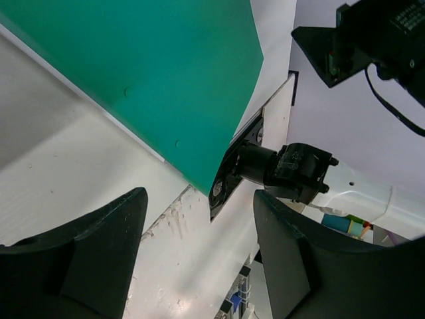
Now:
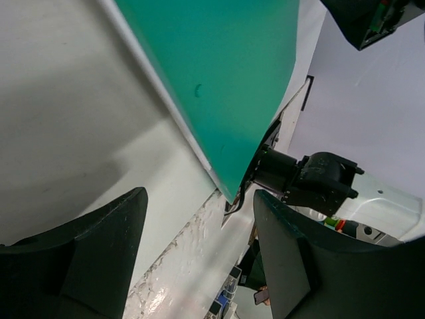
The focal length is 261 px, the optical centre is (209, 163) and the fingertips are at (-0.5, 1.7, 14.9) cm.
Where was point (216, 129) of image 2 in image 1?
[163, 126]
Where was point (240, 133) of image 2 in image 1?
[200, 129]
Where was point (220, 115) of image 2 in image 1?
[166, 113]
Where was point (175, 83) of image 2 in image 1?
[99, 87]
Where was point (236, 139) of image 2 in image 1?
[195, 135]
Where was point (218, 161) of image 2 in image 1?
[174, 155]
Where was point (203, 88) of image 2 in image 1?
[133, 89]
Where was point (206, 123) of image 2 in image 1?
[149, 120]
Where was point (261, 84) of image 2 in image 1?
[218, 83]
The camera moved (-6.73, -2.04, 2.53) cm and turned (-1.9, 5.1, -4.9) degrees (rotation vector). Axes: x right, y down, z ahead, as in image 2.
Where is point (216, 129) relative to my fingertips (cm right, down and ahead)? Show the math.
Match in image 1: (163, 126)
Lens distortion: small
With the camera's turn undone = (163, 126) rotated by (1.9, -5.1, 4.9) degrees = (142, 111)
Parallax in x = 142 - 216 = -74 px
Pixels from centre = 142 - 209 = -67 px
Depth = (focal length · move right - pixels from centre · move ahead) / parallax = (261 · (-6.73) - (-67) · 2.53) / (-74) = (-1756.53 - (-169.51)) / (-74) = -1587.02 / (-74) = 21.4 cm
Right of the camera = (x - centre x) · depth / focal length = (216 - 209) · 21.4 / 261 = 0.6 cm
Down from the camera = (y - centre y) · depth / focal length = (129 - 163) · 21.4 / 261 = -2.8 cm
From the fingertips = (right, down, depth) - fingertips = (0.6, -2.8, 21.4) - (-0.5, 1.7, 14.9) = (1.1, -4.5, 6.5) cm
Would the fingertips close on that exact spot? no
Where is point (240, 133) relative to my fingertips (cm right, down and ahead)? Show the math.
Match in image 1: (200, 129)
Lens distortion: small
With the camera's turn undone = (200, 129) rotated by (1.9, -5.1, 4.9) degrees = (180, 118)
Parallax in x = 180 - 240 = -60 px
Pixels from centre = 180 - 209 = -29 px
Depth = (focal length · move right - pixels from centre · move ahead) / parallax = (261 · (-6.73) - (-29) · 2.53) / (-60) = (-1756.53 - (-73.37)) / (-60) = -1683.16 / (-60) = 28.1 cm
Right of the camera = (x - centre x) · depth / focal length = (240 - 209) · 28.1 / 261 = 3.3 cm
Down from the camera = (y - centre y) · depth / focal length = (133 - 163) · 28.1 / 261 = -3.2 cm
From the fingertips = (right, down, depth) - fingertips = (3.3, -3.2, 28.1) - (-0.5, 1.7, 14.9) = (3.8, -4.9, 13.2) cm
Would the fingertips close on that exact spot? no
